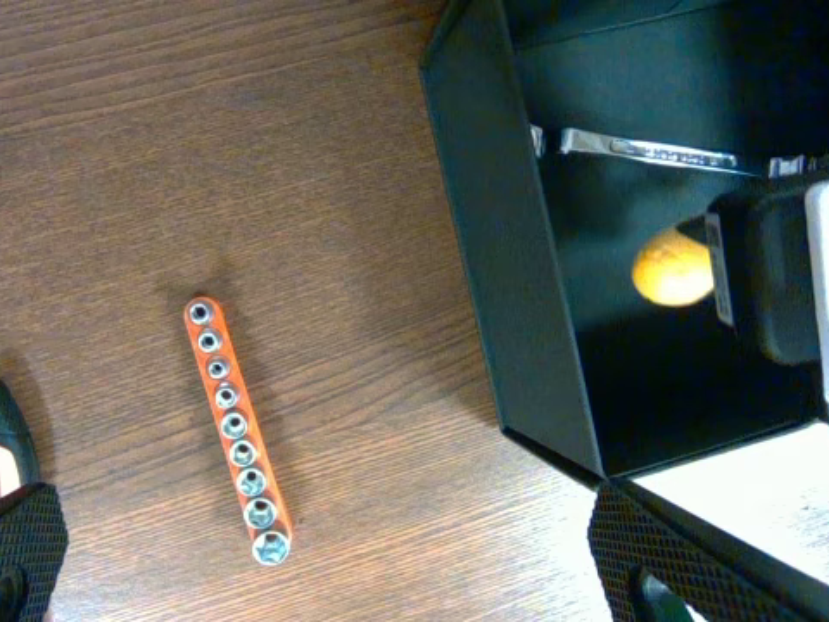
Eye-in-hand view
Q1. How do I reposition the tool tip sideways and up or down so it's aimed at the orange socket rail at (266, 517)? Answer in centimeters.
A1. 2.7 centimetres left, then 11.3 centimetres down

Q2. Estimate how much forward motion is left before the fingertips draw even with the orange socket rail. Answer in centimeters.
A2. 10.7 centimetres

